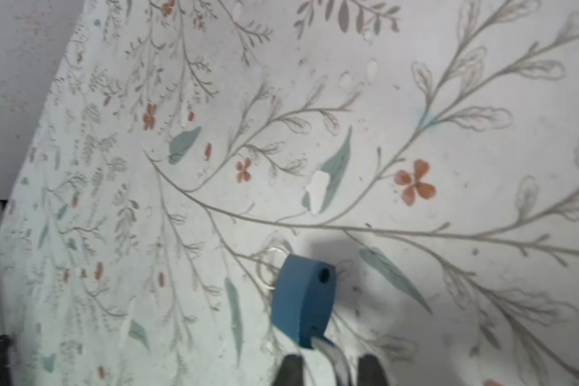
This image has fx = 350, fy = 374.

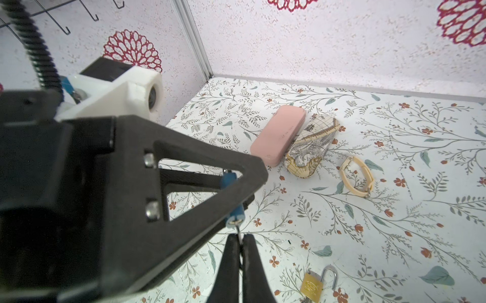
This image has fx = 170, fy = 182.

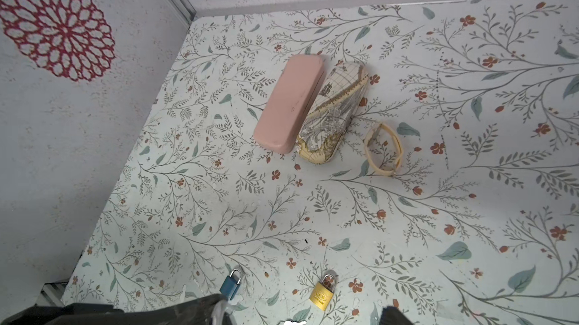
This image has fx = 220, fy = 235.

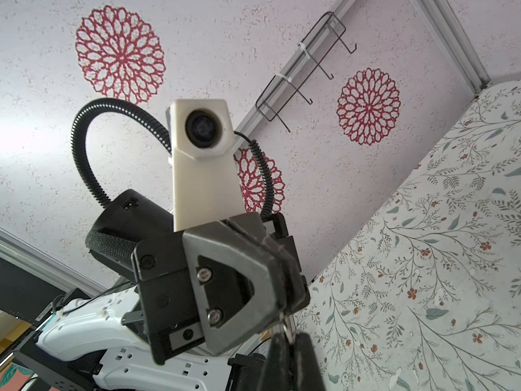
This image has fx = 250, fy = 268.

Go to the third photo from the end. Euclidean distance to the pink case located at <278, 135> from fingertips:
12.2 inches
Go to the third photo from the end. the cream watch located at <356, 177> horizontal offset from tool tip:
8.5 inches right
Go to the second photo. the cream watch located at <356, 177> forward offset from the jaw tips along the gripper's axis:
7.7 inches
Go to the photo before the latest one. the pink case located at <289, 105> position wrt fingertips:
0.1 inches left / 1.7 inches up / 12.7 inches forward
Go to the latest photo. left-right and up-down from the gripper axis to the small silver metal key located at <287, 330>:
0.0 inches left / 0.3 inches up
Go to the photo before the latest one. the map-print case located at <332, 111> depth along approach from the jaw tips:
11.0 inches
